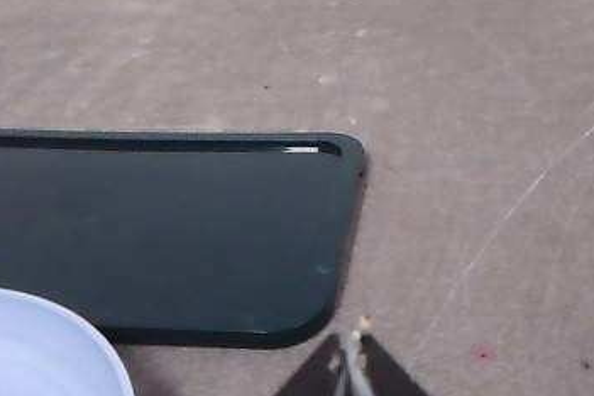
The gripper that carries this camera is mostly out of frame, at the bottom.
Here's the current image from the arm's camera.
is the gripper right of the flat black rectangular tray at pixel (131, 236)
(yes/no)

yes

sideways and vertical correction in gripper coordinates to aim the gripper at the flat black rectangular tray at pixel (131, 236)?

10.4 centimeters to the left, 7.3 centimeters down

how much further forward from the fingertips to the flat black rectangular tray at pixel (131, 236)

23.0 centimeters

